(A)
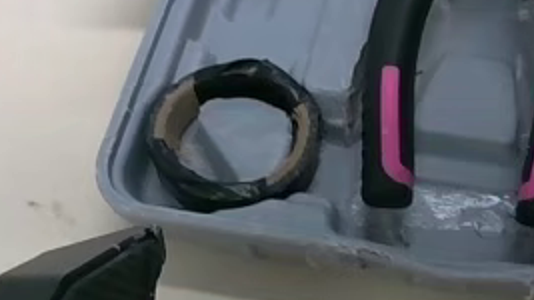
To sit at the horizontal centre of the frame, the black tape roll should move right.
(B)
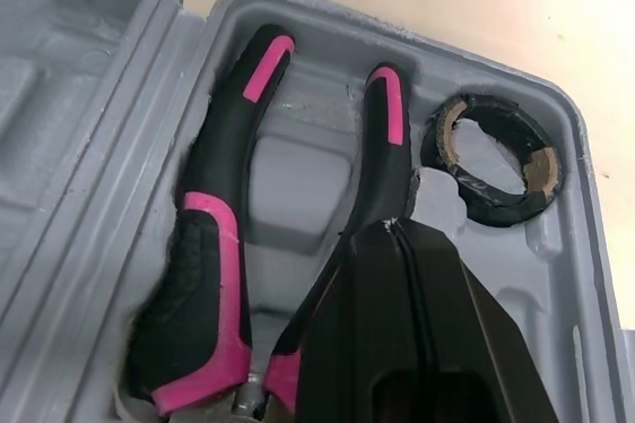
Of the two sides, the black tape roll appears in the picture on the right.
